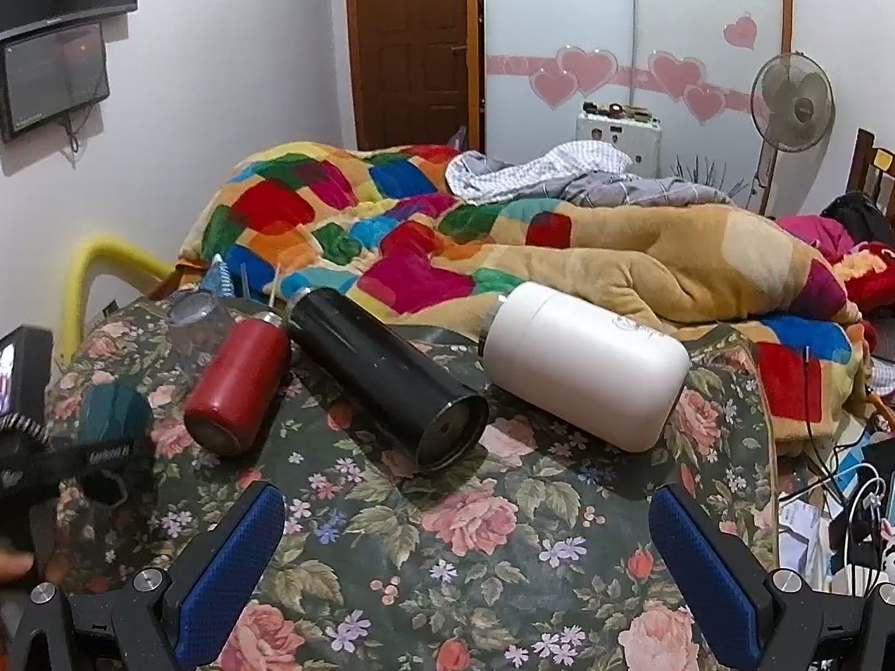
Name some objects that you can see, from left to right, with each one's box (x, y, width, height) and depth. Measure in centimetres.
- clear plastic cup: [168, 291, 66, 96]; 32.8 cm
- colorful patchwork blanket: [180, 142, 685, 300]; 81.7 cm
- red bottle: [184, 311, 105, 145]; 27.5 cm
- black bottle: [289, 287, 201, 185]; 25.5 cm
- white bottle: [482, 282, 208, 170]; 25.6 cm

